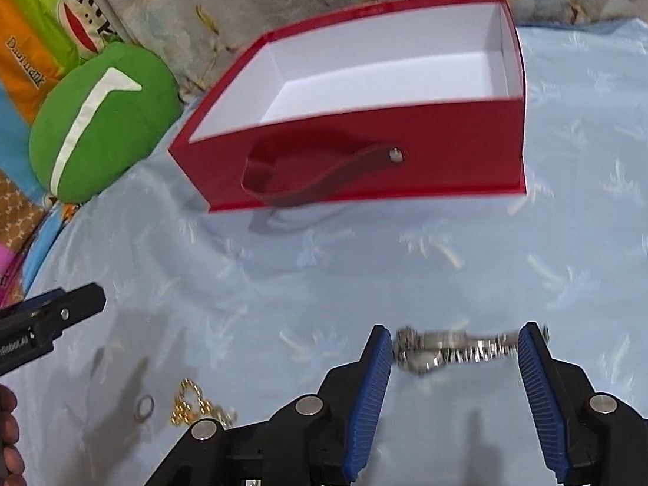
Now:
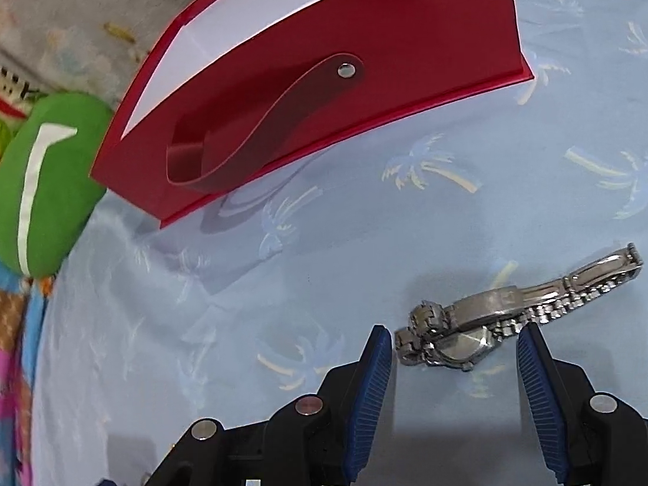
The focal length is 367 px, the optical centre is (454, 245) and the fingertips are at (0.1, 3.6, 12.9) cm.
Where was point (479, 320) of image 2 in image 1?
[438, 347]
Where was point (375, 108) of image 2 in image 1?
[407, 184]
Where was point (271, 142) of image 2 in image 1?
[328, 188]
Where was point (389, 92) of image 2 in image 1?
[420, 176]
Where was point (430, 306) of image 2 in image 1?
[411, 330]
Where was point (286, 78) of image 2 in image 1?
[350, 145]
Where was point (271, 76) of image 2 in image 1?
[338, 137]
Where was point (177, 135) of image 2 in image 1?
[254, 152]
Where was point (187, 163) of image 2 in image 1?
[258, 178]
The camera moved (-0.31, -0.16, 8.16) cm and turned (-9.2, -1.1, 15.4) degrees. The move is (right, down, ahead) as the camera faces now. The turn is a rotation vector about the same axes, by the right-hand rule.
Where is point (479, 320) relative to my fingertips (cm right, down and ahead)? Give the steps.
Same point in image 1: (438, 347)
Lens distortion: too large to triangulate
Estimated depth ≈ 12.8 cm
Right of the camera = (x − centre x) × depth / focal length = (479 − 454) × 12.8 / 367 = 0.9 cm
Down from the camera = (y − centre y) × depth / focal length = (320 − 245) × 12.8 / 367 = 2.6 cm
From the fingertips = (right, down, depth) − fingertips = (0.9, 2.6, 12.8) − (0.1, 3.6, 12.9) = (0.8, -1.0, -0.1) cm
Between the fingers? maybe
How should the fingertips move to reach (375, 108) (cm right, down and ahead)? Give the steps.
Same point in image 1: (407, 184)
Lens distortion: too large to triangulate
Estimated depth ≈ 20.7 cm
Right of the camera ≈ -4.8 cm
Down from the camera ≈ -8.3 cm
From the fingertips = (right, down, depth) − fingertips = (-4.8, -8.3, 20.7) − (0.1, 3.6, 12.9) = (-4.9, -11.9, 7.8) cm
Between the fingers? no
